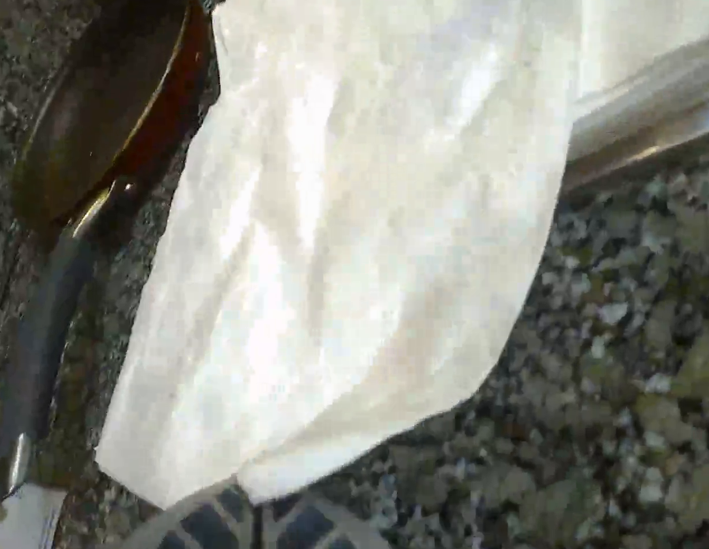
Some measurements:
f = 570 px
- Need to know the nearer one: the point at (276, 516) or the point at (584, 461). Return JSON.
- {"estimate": "point at (276, 516)"}
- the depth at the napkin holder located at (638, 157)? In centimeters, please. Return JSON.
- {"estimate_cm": 17.1}
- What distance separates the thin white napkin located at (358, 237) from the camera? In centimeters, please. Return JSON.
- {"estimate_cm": 16.1}
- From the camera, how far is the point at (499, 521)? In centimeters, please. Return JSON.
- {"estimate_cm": 15.7}
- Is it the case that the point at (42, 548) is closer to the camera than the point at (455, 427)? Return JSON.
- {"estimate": false}
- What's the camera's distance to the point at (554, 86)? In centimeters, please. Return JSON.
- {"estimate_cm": 14.6}
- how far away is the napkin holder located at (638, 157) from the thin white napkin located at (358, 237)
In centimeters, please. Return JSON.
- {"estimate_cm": 8.6}
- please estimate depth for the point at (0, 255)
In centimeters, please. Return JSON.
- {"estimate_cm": 43.7}
